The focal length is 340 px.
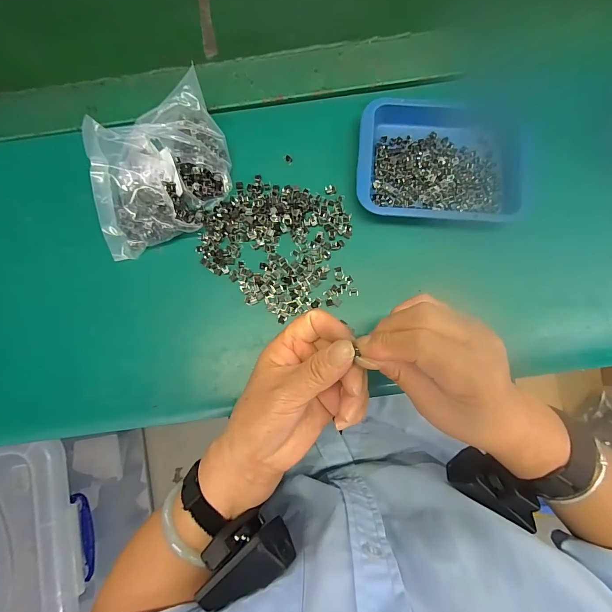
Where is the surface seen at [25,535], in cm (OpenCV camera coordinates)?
(-53.5, 43.6, 66.0)

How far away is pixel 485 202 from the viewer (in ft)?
1.038

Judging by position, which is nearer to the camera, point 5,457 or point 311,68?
point 311,68

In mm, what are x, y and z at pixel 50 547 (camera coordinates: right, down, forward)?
(-473, 446, 640)

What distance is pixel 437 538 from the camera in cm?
23.1

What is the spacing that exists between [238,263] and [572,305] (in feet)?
1.032

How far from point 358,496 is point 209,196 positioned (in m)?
0.300

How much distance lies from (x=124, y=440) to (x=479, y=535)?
1034 mm

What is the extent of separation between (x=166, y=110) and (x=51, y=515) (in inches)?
29.50

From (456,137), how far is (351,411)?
0.942 ft

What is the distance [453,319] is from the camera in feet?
0.606

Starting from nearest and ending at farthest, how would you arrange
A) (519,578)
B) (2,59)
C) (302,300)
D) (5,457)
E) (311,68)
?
(519,578) → (302,300) → (311,68) → (2,59) → (5,457)

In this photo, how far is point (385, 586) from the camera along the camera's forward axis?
0.192m

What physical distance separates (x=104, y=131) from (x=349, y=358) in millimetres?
254

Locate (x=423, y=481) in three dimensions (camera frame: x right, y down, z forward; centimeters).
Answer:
(10.3, 15.3, 29.2)

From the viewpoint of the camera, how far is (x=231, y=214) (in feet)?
1.076

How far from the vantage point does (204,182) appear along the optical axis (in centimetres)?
32.3

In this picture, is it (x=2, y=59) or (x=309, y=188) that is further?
(x=2, y=59)

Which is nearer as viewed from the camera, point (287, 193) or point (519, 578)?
point (519, 578)

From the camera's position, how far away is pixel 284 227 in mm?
325

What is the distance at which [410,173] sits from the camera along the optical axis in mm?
324

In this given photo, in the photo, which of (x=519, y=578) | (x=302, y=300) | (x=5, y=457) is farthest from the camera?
(x=5, y=457)

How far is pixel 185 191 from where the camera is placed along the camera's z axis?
1.049ft
